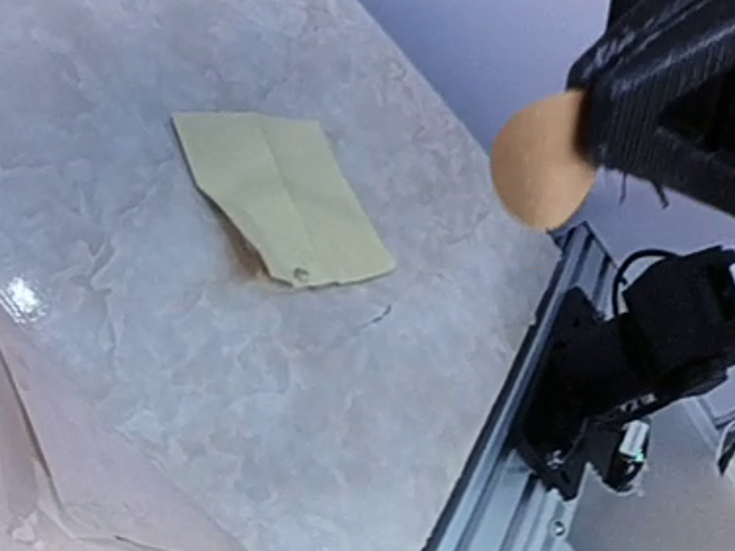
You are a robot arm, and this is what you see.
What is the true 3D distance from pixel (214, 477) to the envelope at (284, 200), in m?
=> 0.169 m
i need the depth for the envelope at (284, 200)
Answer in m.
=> 0.389 m
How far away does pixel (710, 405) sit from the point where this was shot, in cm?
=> 68.8 cm
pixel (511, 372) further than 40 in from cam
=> no
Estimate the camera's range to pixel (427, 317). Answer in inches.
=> 17.0 in
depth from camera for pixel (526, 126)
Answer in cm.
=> 10.8 cm
